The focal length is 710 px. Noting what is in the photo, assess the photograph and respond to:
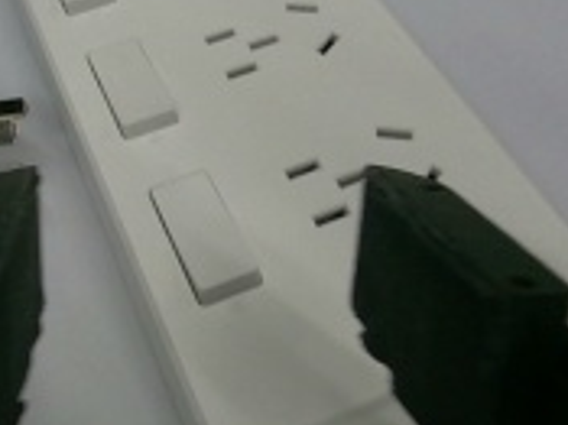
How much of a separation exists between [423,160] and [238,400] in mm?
67

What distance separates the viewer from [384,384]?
0.136 m

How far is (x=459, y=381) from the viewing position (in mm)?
81

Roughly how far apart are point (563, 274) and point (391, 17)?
0.076 meters

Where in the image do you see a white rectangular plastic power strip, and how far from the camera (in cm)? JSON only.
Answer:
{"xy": [296, 124], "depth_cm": 16.5}

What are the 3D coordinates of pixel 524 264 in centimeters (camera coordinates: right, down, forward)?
(2.4, 0.5, 8.0)

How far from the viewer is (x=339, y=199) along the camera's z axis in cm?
15.6

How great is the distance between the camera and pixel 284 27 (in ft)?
0.591

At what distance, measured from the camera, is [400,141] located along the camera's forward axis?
6.51 inches

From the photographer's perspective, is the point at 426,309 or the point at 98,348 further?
the point at 98,348

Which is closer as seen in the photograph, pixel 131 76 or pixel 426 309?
pixel 426 309

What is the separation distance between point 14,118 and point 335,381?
101 mm

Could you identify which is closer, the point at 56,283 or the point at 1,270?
the point at 1,270

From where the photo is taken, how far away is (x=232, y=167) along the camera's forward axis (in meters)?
0.157

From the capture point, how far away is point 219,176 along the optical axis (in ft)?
0.511

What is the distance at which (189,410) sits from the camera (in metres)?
0.135

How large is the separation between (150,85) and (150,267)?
0.153 feet

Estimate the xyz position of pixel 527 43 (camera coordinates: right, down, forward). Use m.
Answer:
(0.069, -0.050, 0.221)
